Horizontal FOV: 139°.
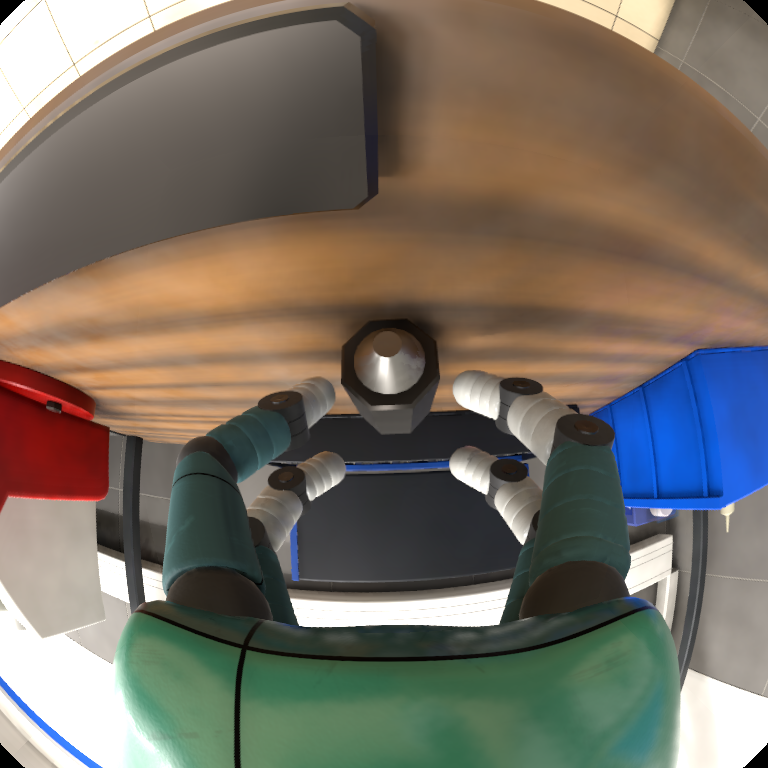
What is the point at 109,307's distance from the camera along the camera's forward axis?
0.100 meters

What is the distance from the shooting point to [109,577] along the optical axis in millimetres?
443

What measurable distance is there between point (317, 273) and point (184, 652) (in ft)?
0.339

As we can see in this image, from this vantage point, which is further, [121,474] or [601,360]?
[121,474]

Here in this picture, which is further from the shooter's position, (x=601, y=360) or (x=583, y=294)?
(x=601, y=360)

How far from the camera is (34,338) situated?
108 millimetres

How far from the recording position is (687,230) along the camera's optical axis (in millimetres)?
63

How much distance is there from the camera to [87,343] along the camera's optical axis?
12.6 centimetres

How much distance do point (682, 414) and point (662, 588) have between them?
2.386 feet

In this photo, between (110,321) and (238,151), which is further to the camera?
(110,321)

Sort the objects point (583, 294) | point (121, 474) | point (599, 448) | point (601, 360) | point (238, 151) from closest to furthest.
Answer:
1. point (238, 151)
2. point (599, 448)
3. point (583, 294)
4. point (601, 360)
5. point (121, 474)

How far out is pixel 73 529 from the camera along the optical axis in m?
0.306

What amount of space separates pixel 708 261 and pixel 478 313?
11.0cm

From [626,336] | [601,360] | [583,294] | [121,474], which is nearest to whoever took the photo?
[583,294]

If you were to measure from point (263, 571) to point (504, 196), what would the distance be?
0.409ft

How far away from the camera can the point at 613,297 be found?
109mm

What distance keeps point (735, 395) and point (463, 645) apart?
0.286 metres

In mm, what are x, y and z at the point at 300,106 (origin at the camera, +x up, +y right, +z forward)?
(40, -12, 33)

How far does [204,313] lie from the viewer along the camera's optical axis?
0.117m

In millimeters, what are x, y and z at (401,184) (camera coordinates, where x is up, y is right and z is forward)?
(49, 4, 67)

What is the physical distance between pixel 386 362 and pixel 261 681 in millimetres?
97

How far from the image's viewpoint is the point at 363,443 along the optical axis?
0.285m

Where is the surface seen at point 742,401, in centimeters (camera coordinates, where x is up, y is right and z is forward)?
(-1.4, 28.2, 13.2)
